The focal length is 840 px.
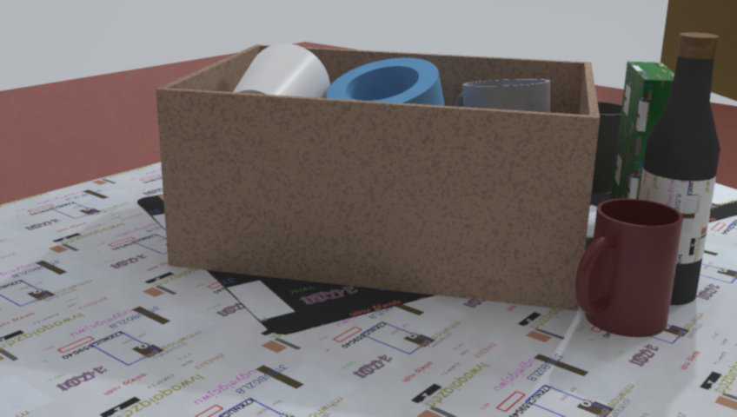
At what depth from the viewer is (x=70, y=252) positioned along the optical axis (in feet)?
2.73

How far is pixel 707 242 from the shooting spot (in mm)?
882

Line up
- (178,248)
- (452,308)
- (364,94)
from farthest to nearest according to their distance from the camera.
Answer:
(364,94) > (178,248) > (452,308)

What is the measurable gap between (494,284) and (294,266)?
182 millimetres

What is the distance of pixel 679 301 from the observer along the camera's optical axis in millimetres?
740

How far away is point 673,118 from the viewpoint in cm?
70.2

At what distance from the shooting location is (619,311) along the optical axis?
0.68 meters

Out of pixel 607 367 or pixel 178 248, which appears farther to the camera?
pixel 178 248

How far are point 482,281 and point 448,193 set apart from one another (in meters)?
0.09

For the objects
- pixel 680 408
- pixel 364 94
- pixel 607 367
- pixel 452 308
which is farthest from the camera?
pixel 364 94

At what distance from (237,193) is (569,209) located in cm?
29.2

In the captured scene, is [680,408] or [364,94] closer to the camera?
[680,408]

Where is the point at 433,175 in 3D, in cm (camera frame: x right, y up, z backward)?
(5.5, 2.8, -71.4)

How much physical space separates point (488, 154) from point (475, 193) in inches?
1.42

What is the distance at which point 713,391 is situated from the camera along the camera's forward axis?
0.61 meters

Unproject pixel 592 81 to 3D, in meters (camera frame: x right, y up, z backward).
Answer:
(0.215, 0.122, -0.808)

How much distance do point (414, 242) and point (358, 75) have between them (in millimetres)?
224

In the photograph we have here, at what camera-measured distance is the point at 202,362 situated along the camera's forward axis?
2.090 ft

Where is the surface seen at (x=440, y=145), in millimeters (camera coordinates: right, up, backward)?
(60, 53, -704)

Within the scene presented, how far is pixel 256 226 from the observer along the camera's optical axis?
767 mm

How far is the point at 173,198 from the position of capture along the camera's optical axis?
77.6 cm

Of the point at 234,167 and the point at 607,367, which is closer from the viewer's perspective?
the point at 607,367

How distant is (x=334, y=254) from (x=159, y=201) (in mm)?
301
